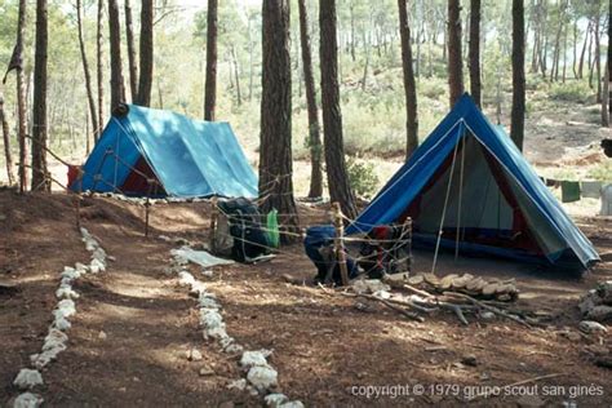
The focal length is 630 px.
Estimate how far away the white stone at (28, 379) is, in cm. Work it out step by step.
Endpoints: (13, 381), (43, 381)
Actual size ≈ 13.8 cm
Apparent size = 43 − 13 = 30 px
Depth = focal length × actual size ÷ apparent size = 630 × 13.8 ÷ 30 = 289.8 cm
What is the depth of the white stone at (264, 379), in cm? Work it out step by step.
Endpoints: (246, 377), (278, 377)
Actual size ≈ 15.8 cm
Apparent size = 278 − 246 = 32 px
Depth = focal length × actual size ÷ apparent size = 630 × 15.8 ÷ 32 = 311.1 cm
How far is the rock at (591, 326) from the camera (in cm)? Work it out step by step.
Endpoints: (579, 325), (607, 328)
Actual size ≈ 19.5 cm
Apparent size = √((607 − 579)² + (328 − 325)²) = 28 px
Depth = focal length × actual size ÷ apparent size = 630 × 19.5 ÷ 28 = 438.8 cm
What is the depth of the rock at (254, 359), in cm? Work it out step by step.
Endpoints: (239, 359), (267, 358)
Actual size ≈ 14.8 cm
Apparent size = √((267 − 239)² + (359 − 358)²) = 28 px
Depth = focal length × actual size ÷ apparent size = 630 × 14.8 ÷ 28 = 333.0 cm
